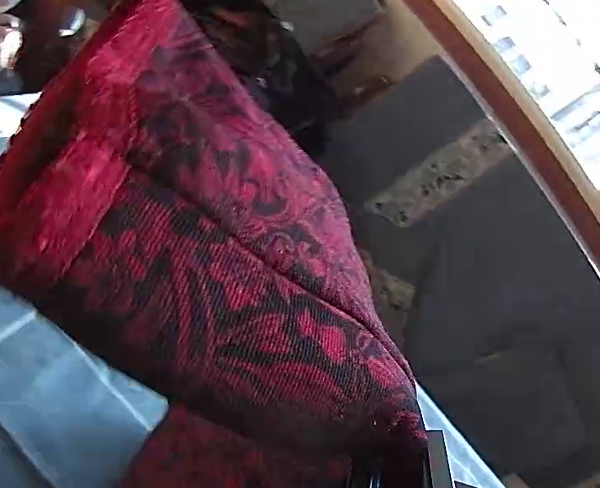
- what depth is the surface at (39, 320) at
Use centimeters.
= 25.8
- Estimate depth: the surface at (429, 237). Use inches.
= 49.5
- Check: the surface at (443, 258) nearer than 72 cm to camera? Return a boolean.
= false
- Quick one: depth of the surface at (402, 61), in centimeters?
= 138.3
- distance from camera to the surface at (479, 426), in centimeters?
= 113.4
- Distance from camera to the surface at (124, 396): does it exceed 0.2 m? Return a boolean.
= true
